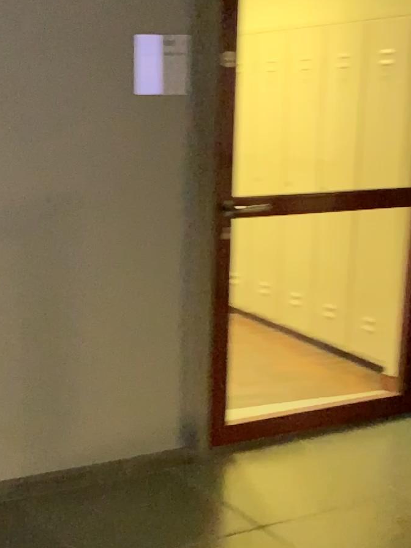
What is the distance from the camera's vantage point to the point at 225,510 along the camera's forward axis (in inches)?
142

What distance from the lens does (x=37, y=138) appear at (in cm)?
351

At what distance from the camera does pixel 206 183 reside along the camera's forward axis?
3.90 meters

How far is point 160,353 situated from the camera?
3958 mm

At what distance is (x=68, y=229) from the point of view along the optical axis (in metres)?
3.64

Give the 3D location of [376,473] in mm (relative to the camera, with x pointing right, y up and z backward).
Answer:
(704, -819, -3984)

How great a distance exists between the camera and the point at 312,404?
465 cm

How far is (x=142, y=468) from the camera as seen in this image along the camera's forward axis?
396 centimetres

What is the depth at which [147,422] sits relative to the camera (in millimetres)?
3984

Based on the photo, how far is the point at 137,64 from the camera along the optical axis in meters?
3.67
